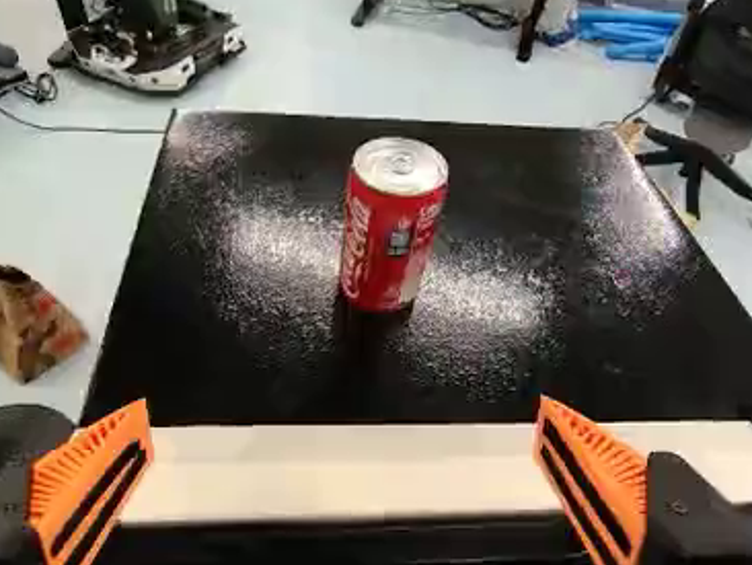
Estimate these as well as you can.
**Question:** What is the maximum extent of the red drink can at (x=395, y=224)? A rough figure will do. Tell me briefly.
**Answer:** 12 cm, roughly.

**Question:** How broad is the red drink can at (x=395, y=224)? A rough figure will do. Tell me briefly.
**Answer:** About 5 cm.

**Question:** Distance from camera: which is greater, the fridge at (x=259, y=335) or the brown paper bag at (x=27, y=323)? Answer in a sentence.
**Answer:** My answer is the brown paper bag.

